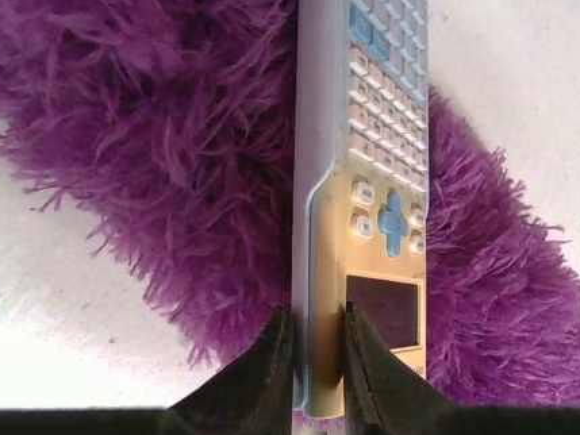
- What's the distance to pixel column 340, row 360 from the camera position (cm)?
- It's about 13.6 cm away.
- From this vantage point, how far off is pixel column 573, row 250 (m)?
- 0.321 m.
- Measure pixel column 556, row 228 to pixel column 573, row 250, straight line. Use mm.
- They're about 26 mm apart.
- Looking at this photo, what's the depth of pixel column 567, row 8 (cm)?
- Close to 28.6 cm.
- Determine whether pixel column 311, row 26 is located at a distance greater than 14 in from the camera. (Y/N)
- N
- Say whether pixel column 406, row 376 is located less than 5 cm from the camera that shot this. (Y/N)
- N
